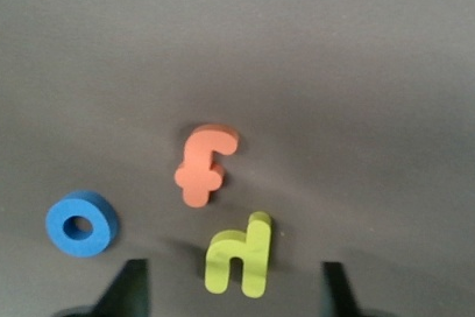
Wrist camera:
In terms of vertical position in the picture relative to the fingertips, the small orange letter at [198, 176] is further up.
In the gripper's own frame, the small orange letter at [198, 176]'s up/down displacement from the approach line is 4.0 cm up.
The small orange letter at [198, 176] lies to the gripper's left.
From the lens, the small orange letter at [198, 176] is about 16.0 cm away.
